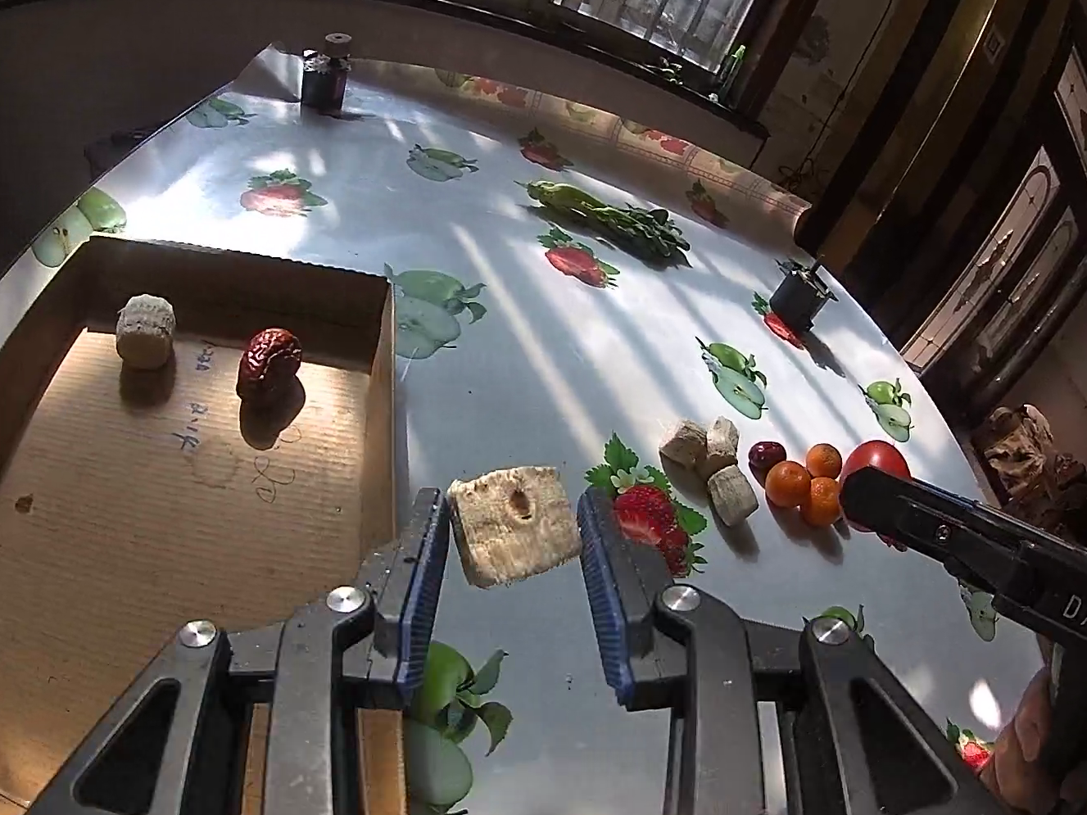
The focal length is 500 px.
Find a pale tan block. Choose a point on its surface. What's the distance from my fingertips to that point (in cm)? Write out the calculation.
Where the fingertips would meet: at (512, 501), depth ≈ 13.1 cm
Pale tan block: at (514, 525), depth ≈ 11.1 cm
Ahead = object depth - fingertip depth = 11.1 - 13.1 = -2.0 cm
Right of the fingertips ≈ 0.0 cm
Down from the fingertips ≈ 0.0 cm
Distance = √(ahead² + right² + down²) = √((-2.0)² + 0.0² + 0.0²) = 2.0 cm
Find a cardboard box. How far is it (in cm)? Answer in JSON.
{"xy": [146, 441], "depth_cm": 19.2}
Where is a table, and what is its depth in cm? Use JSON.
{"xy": [557, 327], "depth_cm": 36.8}
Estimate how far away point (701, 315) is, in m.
0.464
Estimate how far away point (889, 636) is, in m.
0.254
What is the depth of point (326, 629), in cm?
7.0
